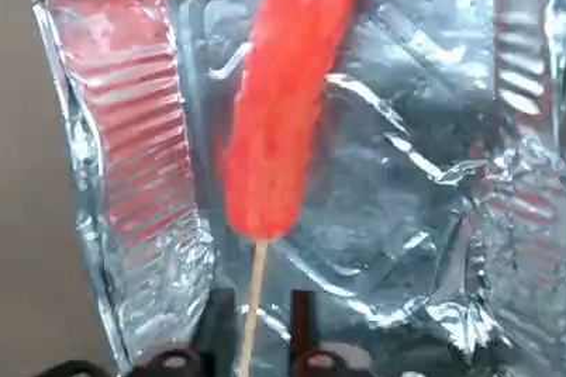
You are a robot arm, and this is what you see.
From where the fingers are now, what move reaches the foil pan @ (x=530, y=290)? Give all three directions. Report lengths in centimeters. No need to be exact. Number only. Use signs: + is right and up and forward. [8, 0, 1]
